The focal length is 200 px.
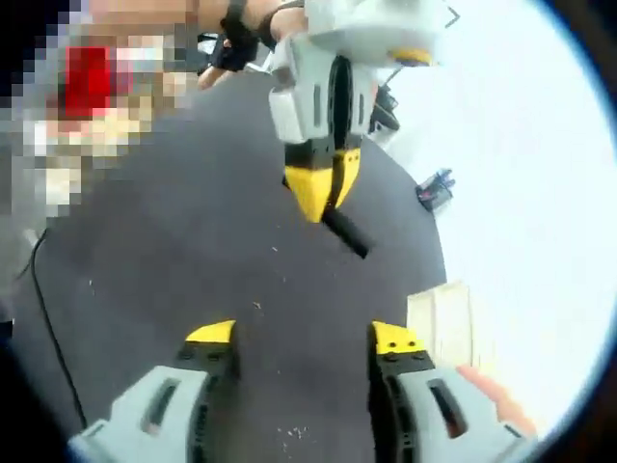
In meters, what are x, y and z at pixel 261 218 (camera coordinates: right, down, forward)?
(-0.051, -0.014, 0.225)

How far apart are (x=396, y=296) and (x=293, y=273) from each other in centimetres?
18.4

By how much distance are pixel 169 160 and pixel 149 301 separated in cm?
15.7

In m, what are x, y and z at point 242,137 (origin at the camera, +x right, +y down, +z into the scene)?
(-0.095, -0.138, 0.268)

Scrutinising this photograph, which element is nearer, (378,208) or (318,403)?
(318,403)

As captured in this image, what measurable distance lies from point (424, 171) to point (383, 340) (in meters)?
0.823

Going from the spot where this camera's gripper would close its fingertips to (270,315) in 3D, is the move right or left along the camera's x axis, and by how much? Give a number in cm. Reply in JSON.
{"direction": "left", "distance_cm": 4.6}

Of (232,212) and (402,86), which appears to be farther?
(402,86)

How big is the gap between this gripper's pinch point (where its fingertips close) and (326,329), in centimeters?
9.2

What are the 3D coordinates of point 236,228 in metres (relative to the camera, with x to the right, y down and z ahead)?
(-0.073, -0.003, 0.203)

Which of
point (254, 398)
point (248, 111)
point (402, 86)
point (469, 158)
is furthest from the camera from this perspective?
point (402, 86)

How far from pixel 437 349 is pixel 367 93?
0.310 m

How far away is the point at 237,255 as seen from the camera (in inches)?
7.50

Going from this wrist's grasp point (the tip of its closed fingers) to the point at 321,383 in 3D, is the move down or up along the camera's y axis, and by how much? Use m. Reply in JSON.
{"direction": "down", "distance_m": 0.103}

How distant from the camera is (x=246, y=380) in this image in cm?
13.7

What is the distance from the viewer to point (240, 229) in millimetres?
205

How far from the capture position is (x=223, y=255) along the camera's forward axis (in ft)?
0.599

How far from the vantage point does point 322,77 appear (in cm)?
9.2

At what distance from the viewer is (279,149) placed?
0.299 m

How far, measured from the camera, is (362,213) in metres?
0.337

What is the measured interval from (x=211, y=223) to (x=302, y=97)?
5.86 inches

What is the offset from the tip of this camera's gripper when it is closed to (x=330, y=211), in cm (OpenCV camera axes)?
(0.7, -7.0, 3.0)

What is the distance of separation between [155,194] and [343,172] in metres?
0.184

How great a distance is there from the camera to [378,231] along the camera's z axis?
341 millimetres

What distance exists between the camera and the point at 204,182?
8.05 inches

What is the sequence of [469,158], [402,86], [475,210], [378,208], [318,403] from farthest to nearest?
[402,86] → [469,158] → [475,210] → [378,208] → [318,403]

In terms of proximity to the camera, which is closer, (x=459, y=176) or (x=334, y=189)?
(x=334, y=189)
